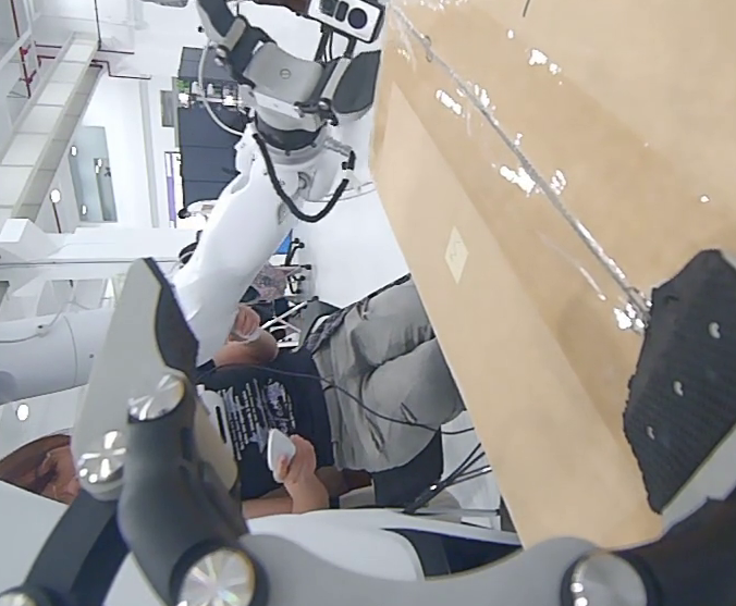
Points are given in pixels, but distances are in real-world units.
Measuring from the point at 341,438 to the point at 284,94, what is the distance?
0.865 metres

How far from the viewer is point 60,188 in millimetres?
5583

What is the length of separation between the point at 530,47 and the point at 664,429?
0.127 meters

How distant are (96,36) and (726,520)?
699.9 cm

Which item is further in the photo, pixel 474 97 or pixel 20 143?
pixel 20 143

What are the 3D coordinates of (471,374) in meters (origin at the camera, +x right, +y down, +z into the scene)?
(0.045, 0.032, 0.230)

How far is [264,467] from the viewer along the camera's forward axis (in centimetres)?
111.6

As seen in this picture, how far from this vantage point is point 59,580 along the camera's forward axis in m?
0.079

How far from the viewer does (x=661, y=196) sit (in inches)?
4.26

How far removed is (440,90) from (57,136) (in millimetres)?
6396

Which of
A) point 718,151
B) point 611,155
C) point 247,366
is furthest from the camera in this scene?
point 247,366

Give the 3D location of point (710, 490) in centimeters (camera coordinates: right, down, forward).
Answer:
(4.9, 2.8, 7.2)

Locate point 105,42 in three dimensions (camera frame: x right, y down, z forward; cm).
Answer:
(-285.3, -277.2, 557.0)

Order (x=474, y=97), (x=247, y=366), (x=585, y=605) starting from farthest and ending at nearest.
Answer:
1. (x=247, y=366)
2. (x=474, y=97)
3. (x=585, y=605)

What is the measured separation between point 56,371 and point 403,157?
49.1cm

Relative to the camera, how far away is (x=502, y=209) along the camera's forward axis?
18.9cm

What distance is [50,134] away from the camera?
5.466 meters

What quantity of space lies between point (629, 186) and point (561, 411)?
7.2 cm

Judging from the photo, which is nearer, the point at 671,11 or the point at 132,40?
the point at 671,11

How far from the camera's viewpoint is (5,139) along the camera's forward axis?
552.9cm

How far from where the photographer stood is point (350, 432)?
3.691 feet

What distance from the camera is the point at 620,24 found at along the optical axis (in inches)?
4.50

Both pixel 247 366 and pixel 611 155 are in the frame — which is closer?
pixel 611 155
